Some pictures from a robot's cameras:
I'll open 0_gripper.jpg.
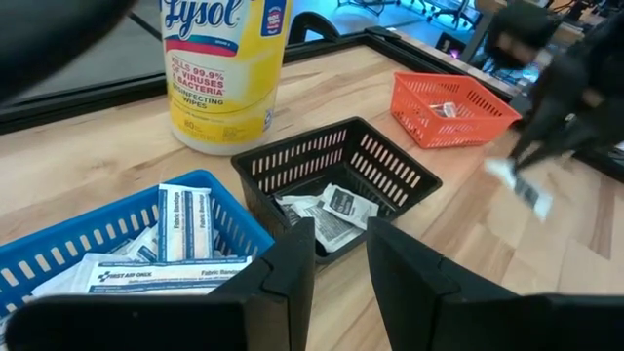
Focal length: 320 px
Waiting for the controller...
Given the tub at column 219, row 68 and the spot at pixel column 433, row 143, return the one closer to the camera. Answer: tub at column 219, row 68
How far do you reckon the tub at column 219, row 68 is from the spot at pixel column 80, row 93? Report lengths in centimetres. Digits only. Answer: 18.8
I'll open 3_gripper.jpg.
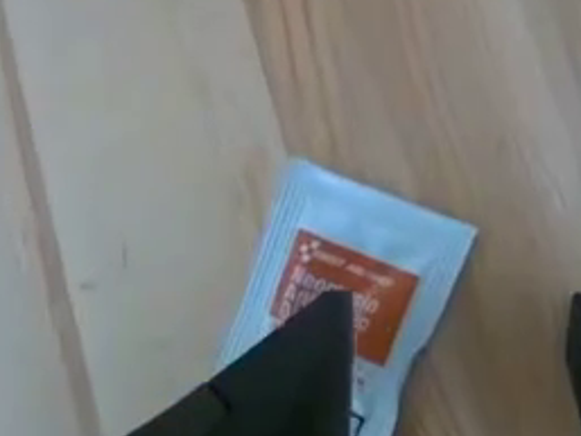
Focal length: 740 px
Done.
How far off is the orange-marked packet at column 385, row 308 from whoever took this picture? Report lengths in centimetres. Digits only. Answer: 11.0
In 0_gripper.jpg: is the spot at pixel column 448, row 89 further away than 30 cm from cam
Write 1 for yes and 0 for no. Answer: 1
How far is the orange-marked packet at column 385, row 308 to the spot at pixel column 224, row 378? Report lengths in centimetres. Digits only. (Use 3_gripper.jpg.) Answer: 3.8
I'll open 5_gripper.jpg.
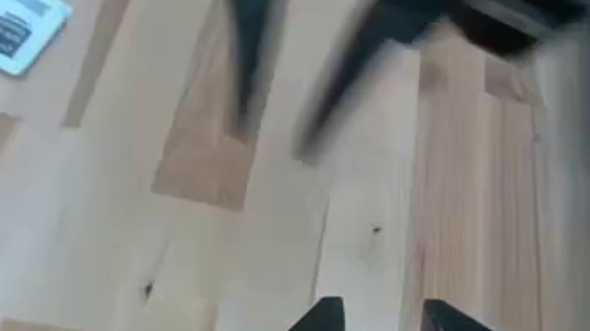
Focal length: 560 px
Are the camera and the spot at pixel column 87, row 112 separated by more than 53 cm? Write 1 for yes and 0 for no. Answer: 0
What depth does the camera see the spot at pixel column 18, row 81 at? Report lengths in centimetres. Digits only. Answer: 30.2
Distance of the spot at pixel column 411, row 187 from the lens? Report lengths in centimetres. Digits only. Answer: 30.4
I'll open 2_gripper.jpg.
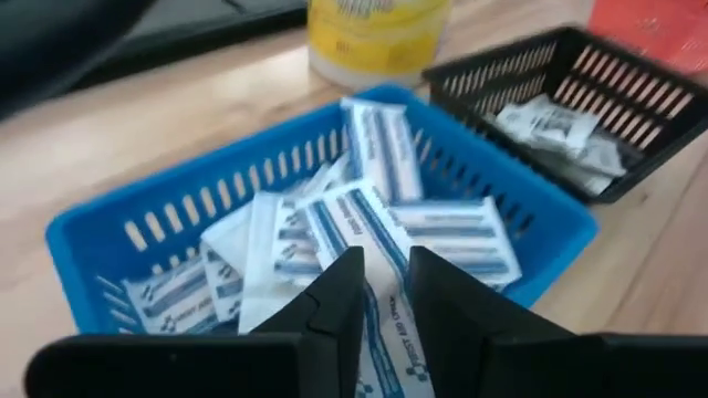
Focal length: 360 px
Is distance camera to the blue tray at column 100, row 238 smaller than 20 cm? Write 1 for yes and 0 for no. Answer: 1
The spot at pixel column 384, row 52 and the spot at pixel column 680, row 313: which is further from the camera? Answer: spot at pixel column 384, row 52
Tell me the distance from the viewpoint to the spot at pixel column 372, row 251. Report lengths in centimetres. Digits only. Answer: 12.7
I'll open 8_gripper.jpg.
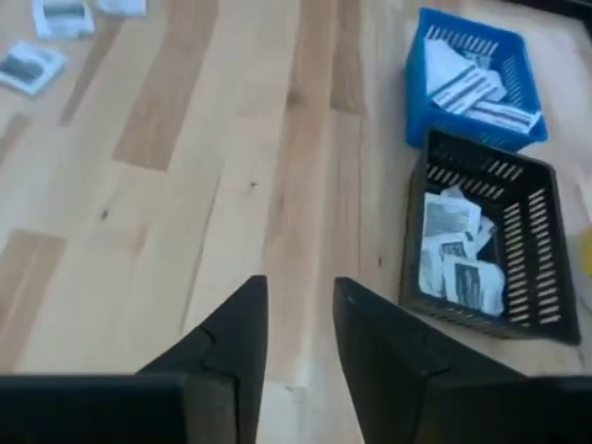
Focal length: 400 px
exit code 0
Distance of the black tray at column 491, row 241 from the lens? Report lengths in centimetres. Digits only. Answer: 35.0
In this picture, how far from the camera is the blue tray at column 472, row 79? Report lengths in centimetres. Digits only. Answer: 39.8
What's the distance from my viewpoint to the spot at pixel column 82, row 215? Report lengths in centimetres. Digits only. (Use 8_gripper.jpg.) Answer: 27.9
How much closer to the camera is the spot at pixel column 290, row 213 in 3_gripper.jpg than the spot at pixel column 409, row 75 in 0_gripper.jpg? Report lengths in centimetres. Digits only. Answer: 33.7
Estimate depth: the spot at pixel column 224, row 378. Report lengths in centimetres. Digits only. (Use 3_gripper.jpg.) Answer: 7.8
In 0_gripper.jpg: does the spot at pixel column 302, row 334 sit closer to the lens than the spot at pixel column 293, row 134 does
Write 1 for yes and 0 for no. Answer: 1
